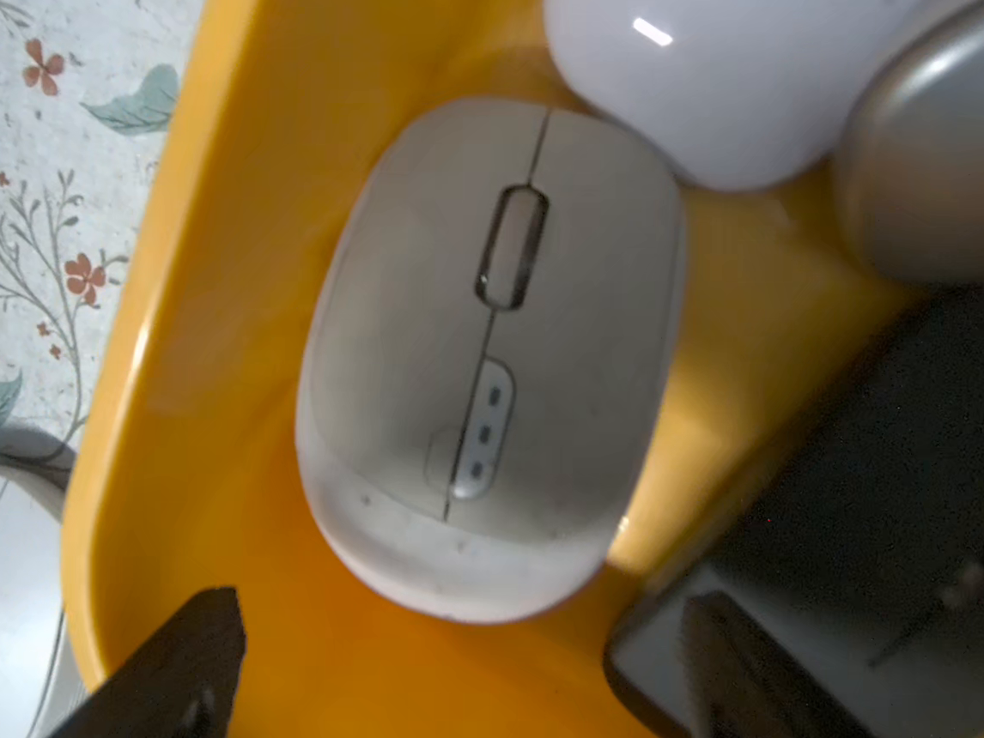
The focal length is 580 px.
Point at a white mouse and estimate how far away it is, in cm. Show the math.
Location: (504, 286)
Edges: (422, 611), (551, 110)
Apparent span = √((551 - 422)² + (611 - 110)²) = 517 px
Actual span ≈ 8.4 cm
Distance from the camera = focal length × actual span / apparent span = 580 × 8.4 / 517 = 9.4 cm
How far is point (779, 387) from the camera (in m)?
0.117
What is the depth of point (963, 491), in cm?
9.4
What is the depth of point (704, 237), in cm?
11.3
